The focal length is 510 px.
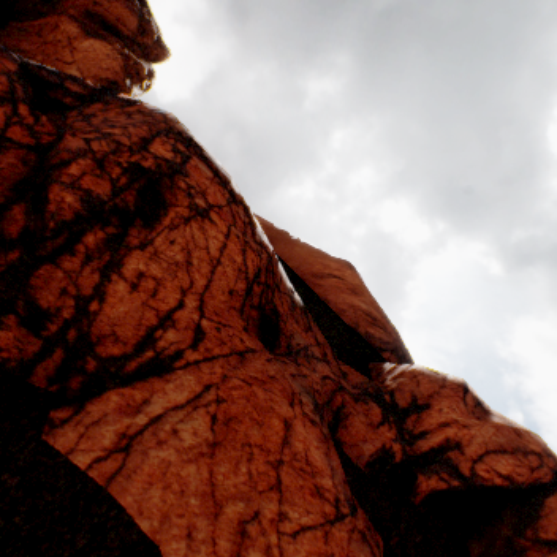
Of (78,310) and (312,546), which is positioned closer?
(312,546)

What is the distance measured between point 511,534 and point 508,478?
574 mm

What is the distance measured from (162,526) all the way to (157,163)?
339 centimetres

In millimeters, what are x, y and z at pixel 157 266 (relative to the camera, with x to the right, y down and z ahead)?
(-1136, -115, 4887)

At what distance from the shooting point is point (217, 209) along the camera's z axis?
221 inches

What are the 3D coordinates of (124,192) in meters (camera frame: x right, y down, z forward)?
(-1.45, -0.82, 4.90)

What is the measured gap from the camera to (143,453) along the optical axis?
155 inches

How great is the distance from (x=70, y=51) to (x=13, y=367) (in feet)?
48.8

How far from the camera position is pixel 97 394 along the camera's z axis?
4108mm

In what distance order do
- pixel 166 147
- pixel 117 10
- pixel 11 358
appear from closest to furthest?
pixel 11 358
pixel 166 147
pixel 117 10

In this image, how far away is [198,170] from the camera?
5.74m

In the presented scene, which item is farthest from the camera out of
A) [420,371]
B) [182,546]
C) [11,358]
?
[420,371]

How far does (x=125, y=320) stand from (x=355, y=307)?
563 centimetres

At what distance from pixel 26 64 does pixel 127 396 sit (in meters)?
3.99

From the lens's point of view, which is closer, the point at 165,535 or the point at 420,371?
the point at 165,535

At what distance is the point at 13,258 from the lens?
4.09 metres

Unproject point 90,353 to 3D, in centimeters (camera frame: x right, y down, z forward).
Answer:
(-153, 62, 428)

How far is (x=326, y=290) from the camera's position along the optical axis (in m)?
9.47

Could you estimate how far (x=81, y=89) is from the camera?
628cm

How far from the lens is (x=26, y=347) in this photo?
3.91m

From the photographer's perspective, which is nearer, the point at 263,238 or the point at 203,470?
the point at 203,470

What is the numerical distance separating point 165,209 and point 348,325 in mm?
4955

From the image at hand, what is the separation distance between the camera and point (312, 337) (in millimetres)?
6517
